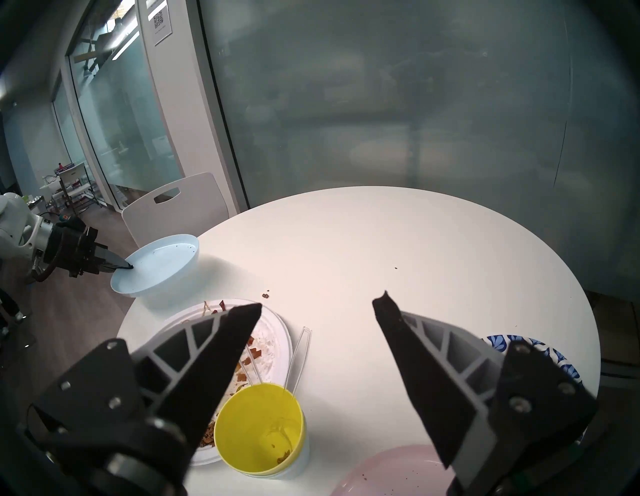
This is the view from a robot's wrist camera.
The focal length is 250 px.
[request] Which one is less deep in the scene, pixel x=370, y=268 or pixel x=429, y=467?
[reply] Looks like pixel x=429, y=467.
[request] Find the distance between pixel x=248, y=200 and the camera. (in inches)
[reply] Depth: 55.1 inches.
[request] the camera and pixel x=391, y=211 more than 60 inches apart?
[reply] No
